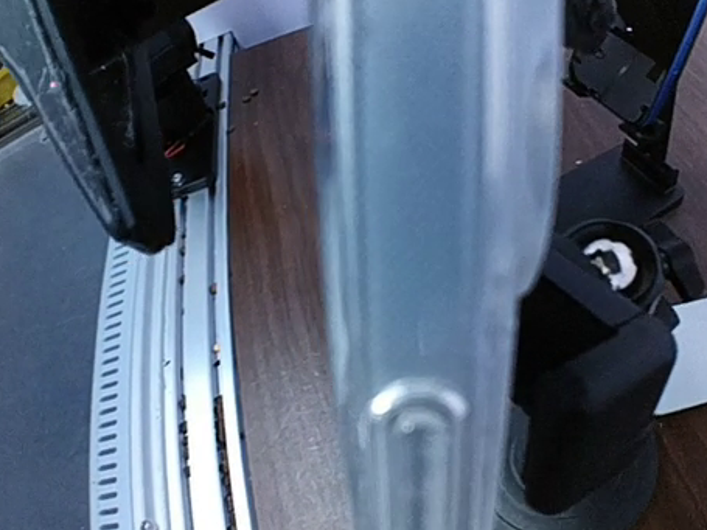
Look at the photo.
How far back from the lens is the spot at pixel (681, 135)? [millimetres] around 368 millimetres
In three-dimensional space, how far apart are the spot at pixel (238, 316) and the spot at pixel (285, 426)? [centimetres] around 9.7 centimetres
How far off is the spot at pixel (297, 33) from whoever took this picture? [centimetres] around 62.6 centimetres
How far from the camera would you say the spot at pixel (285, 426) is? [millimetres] around 322 millimetres
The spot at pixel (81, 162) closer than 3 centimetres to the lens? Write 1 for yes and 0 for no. 0
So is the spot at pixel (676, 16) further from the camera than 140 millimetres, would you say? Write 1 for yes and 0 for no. 1
